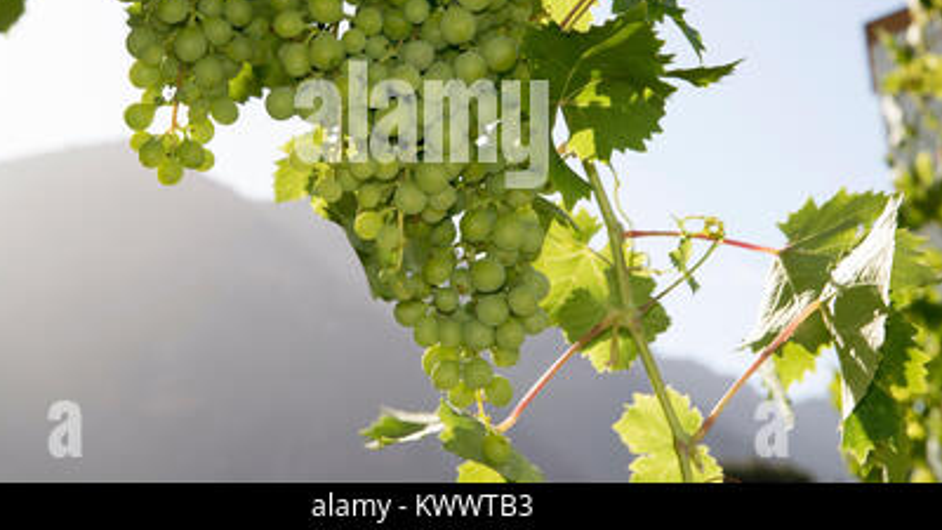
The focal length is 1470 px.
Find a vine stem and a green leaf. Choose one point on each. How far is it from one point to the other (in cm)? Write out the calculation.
Vine stem: at (634, 326), depth ~ 60.7 cm
Green leaf: at (837, 281), depth ~ 63.5 cm
Offset in the image plane ~ 9.3 cm
Depth offset = 63.5 - 60.7 = 2.8 cm
Distance = sqrt(offset in the image plane**2 + depth offset**2) = sqrt(9.3**2 + 2.8**2) = 9.7 cm
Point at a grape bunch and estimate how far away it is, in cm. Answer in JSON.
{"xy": [415, 38], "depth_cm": 56.4}
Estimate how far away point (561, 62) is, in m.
0.57
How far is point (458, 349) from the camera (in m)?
0.58
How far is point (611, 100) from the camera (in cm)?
60.2
